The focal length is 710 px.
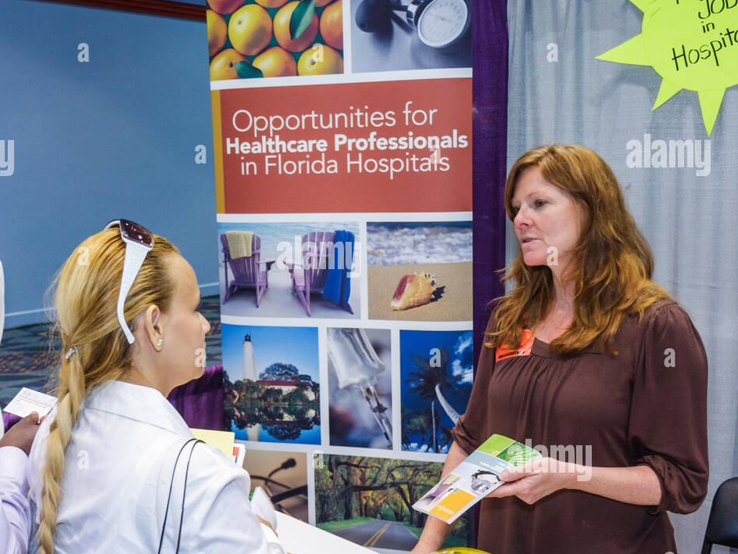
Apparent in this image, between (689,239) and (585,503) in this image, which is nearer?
(585,503)

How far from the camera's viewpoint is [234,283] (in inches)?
132

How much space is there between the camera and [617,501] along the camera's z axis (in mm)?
1956

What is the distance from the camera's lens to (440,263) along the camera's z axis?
10.4 ft

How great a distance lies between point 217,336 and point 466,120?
257 inches

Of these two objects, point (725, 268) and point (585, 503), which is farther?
point (725, 268)

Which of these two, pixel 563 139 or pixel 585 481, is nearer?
pixel 585 481

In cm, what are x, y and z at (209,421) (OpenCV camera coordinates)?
(-85, 77, 371)

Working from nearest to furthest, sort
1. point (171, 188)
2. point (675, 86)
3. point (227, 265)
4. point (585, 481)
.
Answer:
point (585, 481) < point (675, 86) < point (227, 265) < point (171, 188)

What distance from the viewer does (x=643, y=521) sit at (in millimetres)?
1954

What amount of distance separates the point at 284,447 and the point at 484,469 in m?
1.88

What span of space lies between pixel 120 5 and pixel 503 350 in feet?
23.0

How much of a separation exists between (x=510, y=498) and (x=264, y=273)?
5.44 feet

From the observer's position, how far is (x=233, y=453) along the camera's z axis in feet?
6.05

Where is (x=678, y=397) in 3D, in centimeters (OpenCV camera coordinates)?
(77, 30, 183)

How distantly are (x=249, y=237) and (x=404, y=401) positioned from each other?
1043 mm

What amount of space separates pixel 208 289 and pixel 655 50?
773cm

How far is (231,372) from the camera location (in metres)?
3.40

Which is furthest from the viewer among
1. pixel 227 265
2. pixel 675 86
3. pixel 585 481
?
pixel 227 265

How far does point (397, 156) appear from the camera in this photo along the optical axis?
10.3 ft

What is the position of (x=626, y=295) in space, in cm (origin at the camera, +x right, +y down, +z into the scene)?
(69, 5, 197)

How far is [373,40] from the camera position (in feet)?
10.2

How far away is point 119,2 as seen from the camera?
7.55 m
